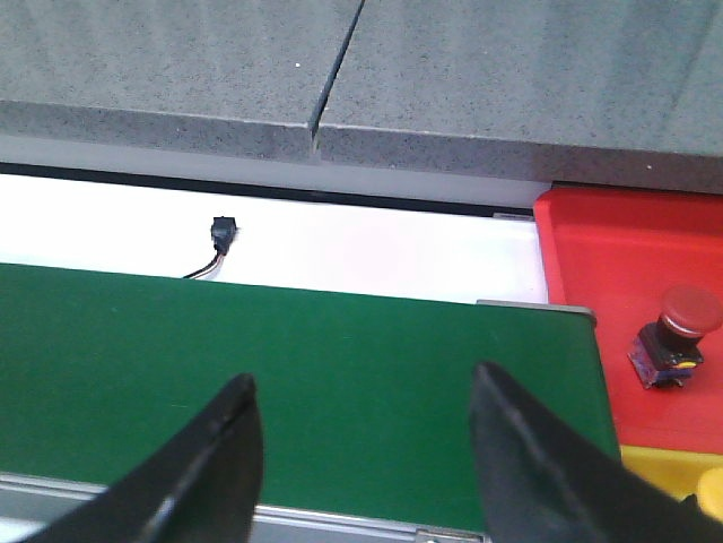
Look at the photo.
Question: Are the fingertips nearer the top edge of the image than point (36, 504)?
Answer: yes

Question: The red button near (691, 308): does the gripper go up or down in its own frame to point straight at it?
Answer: down

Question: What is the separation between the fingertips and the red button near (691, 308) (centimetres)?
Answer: 33.6

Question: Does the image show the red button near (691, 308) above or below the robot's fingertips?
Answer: above

